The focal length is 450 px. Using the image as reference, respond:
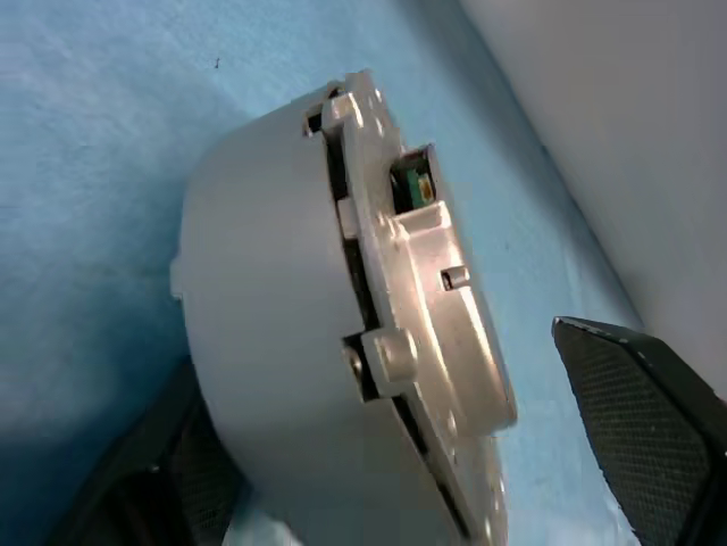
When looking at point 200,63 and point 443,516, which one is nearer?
point 443,516

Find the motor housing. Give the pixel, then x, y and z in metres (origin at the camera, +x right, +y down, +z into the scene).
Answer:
(439, 307), at (0.012, 0.005, 0.072)

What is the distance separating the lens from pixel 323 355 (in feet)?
0.201

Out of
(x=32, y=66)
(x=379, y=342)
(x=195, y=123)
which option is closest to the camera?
(x=379, y=342)

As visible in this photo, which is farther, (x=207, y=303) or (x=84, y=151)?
(x=84, y=151)

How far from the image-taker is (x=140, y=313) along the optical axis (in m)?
0.088

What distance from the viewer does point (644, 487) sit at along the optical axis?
73 mm

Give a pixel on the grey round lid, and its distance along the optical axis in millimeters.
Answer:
[261, 341], 63 millimeters

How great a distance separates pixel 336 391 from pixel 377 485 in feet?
0.056

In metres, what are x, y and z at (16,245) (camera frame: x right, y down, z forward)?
(-0.061, -0.005, 0.076)

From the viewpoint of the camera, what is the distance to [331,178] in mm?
68

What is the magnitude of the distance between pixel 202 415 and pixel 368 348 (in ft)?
0.109

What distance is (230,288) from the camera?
0.066m

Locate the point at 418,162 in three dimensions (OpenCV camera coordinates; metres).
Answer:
(0.010, -0.021, 0.081)

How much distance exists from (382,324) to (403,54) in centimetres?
18.3

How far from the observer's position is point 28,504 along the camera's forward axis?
0.070 meters

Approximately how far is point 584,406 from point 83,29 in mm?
133

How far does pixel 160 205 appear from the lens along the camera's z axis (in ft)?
0.318

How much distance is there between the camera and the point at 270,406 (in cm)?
6.3
